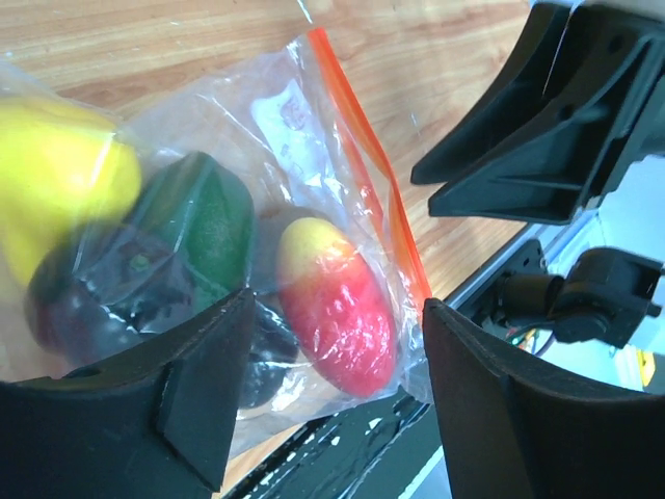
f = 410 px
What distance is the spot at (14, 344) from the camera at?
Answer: I'd say 8.3 inches.
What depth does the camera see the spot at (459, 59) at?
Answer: It's roughly 17.4 inches from the lens.
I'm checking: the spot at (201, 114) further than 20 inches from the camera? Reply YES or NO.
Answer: NO.
